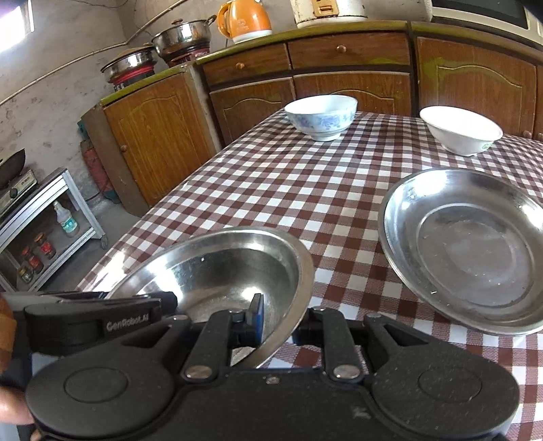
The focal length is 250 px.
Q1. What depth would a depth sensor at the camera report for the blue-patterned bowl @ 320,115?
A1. 35.0 cm.

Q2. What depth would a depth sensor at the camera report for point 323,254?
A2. 23.0 cm.

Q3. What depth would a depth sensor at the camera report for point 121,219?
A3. 133.0 cm.

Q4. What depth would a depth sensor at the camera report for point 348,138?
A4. 40.7 cm.

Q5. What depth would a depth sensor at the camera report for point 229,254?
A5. 19.1 cm.

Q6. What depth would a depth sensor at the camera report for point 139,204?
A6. 114.0 cm.

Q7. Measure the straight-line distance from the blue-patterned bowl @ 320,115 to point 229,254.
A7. 27.6 cm.

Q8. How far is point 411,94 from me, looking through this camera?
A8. 54.2 cm.

